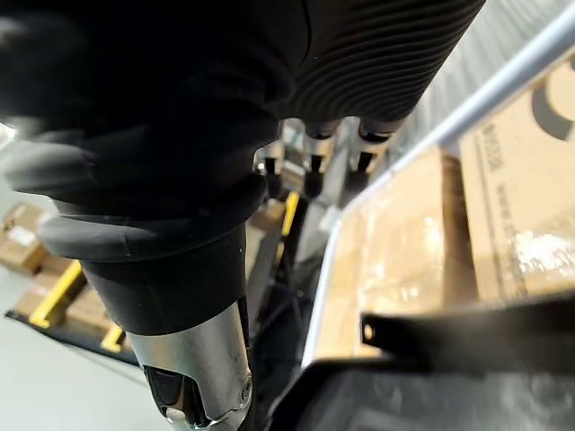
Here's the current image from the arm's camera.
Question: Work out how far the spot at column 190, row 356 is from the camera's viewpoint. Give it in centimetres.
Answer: 8.2

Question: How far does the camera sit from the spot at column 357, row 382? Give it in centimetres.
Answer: 14.2

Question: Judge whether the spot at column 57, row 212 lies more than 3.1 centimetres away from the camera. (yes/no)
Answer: Yes.

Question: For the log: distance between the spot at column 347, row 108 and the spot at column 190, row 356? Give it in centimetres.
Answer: 9.3

